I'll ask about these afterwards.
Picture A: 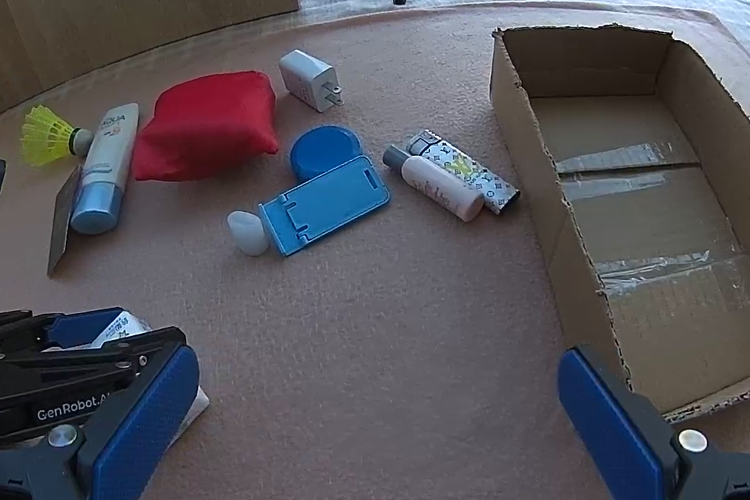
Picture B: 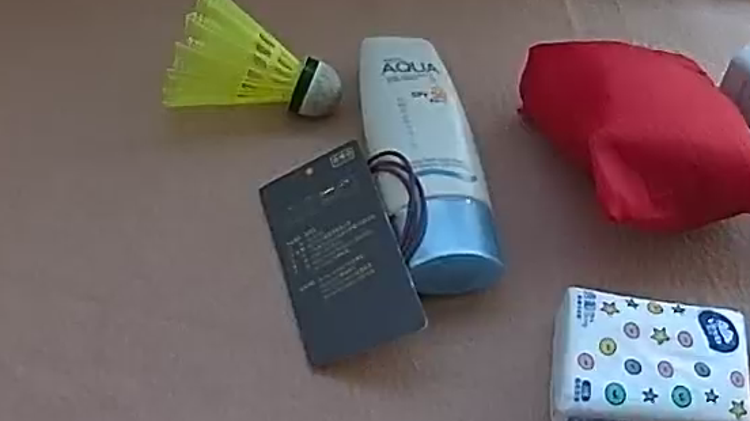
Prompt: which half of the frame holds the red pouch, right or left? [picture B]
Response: Right

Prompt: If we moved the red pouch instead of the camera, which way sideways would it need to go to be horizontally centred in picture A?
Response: Right

